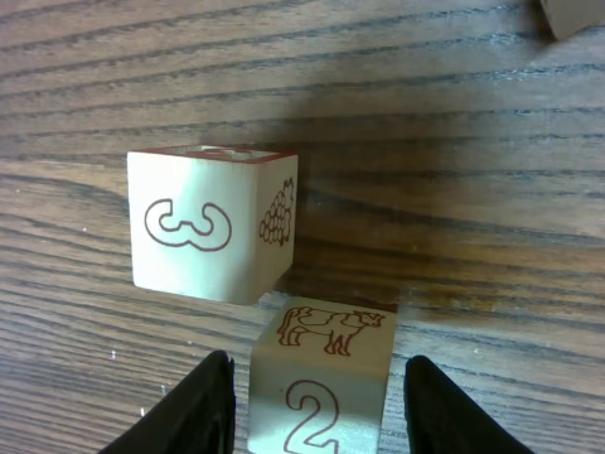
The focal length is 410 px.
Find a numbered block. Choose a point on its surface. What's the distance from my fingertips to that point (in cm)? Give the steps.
Where the fingertips would meet: pixel (328, 375), depth ≈ 9.5 cm
Numbered block: pixel (323, 348), depth ≈ 9.3 cm
Forward = object depth − fingertip depth = 9.3 − 9.5 = -0.2 cm
Right of the fingertips ≈ -0.1 cm
Down from the fingertips ≈ -0.7 cm
Distance = √(forward² + right² + down²) = √((-0.2)² + (-0.1)² + (-0.7)²) = 0.7 cm
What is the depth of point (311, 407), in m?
0.090
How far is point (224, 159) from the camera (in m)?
0.083
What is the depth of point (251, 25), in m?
0.104
